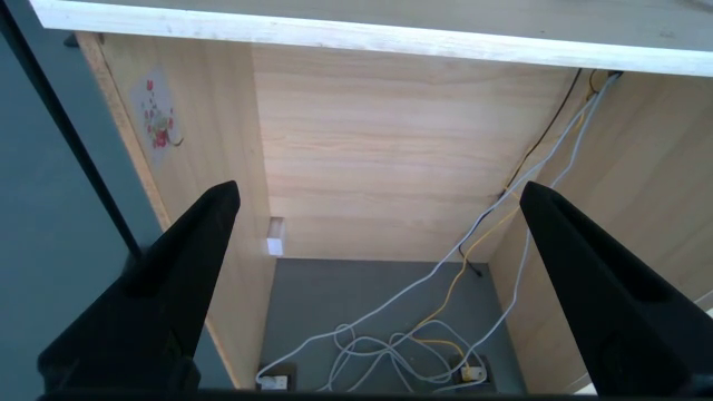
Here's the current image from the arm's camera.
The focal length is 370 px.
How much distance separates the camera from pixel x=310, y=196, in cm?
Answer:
104.6
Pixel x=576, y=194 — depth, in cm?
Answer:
88.9
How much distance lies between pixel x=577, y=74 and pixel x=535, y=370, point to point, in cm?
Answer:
77.0
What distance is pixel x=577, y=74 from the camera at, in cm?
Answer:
82.1
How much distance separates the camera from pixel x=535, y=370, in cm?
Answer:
103.7
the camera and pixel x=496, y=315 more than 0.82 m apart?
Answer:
yes
